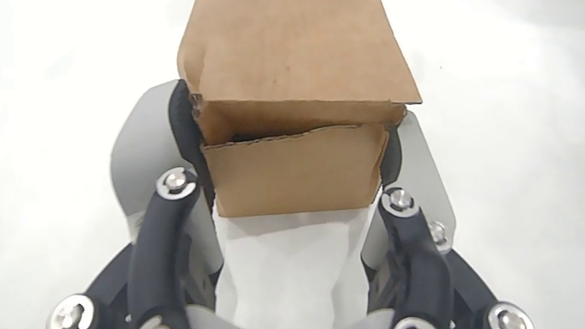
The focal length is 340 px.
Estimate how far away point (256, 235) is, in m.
0.175
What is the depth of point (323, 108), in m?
0.110
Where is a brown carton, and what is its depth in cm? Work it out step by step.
Location: (298, 77)
Endpoints: (193, 102), (415, 86)
Size in pixels = sqrt((415 - 193)**2 + (102 - 86)**2) = 223 px
Physical size ~ 7.3 cm
Depth = focal length * physical size / size in pixels = 340 * 7.3 / 223 = 11.1 cm
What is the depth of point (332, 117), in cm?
11.4
